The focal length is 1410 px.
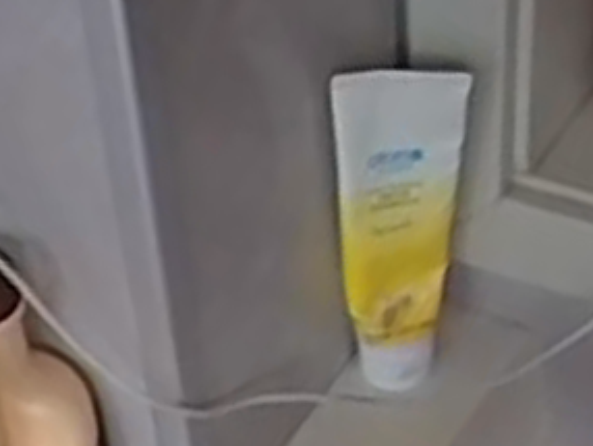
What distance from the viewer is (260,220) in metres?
0.639

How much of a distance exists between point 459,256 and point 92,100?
281 mm

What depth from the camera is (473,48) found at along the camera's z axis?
0.675 meters

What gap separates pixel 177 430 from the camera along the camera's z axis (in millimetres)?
586

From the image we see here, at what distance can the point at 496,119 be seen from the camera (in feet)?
2.210

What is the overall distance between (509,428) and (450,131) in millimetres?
233

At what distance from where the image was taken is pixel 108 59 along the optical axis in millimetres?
488

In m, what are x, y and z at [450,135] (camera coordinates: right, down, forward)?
(0.069, -0.039, 0.635)

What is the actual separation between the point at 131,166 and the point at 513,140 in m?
0.239

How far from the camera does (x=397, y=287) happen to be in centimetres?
68.8

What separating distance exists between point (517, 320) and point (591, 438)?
85 millimetres

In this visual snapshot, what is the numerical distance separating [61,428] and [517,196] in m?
0.258

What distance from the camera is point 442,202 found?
0.665 metres

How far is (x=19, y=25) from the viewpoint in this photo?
1.653 feet

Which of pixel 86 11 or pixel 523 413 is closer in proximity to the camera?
pixel 86 11

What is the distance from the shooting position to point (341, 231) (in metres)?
0.669

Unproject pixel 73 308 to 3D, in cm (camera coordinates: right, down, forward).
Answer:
(-9.3, 3.5, 58.2)

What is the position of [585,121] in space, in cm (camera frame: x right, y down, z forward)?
(14.8, -5.2, 72.7)

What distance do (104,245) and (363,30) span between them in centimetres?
18.9
